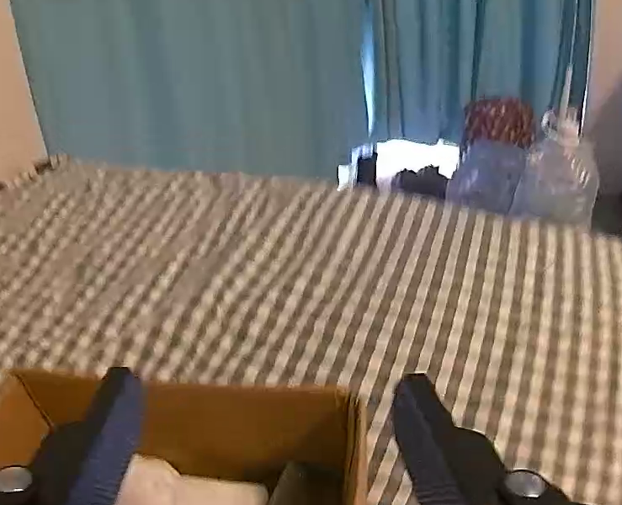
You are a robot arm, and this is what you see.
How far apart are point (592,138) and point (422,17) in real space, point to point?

Around 84 centimetres, point to point.

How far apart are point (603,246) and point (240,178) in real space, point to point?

Around 44 centimetres, point to point.

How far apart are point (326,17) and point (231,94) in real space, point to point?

Around 63 centimetres, point to point.

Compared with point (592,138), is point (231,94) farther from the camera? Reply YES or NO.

NO.

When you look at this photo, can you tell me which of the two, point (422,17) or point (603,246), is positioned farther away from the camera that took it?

Point (422,17) is more distant.

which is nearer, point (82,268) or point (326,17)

Point (82,268) is closer to the camera.

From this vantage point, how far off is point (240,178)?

65 centimetres, roughly.

